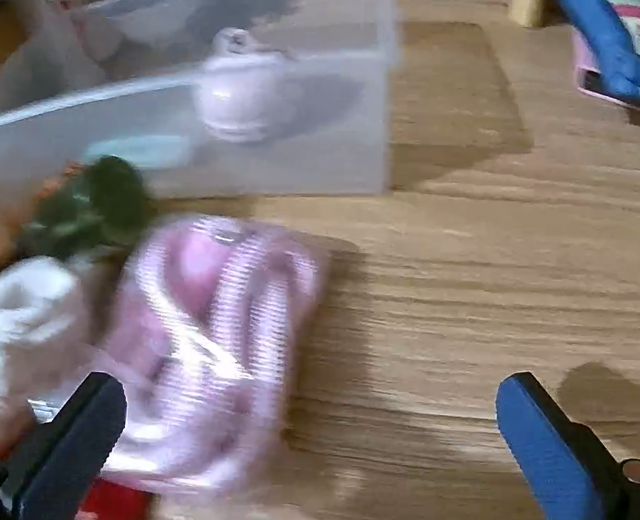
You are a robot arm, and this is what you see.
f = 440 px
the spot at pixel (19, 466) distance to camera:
2.4 inches
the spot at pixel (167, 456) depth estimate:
4.6 inches
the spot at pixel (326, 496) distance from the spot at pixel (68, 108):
7.6 inches
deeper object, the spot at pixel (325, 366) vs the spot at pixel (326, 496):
The spot at pixel (325, 366)
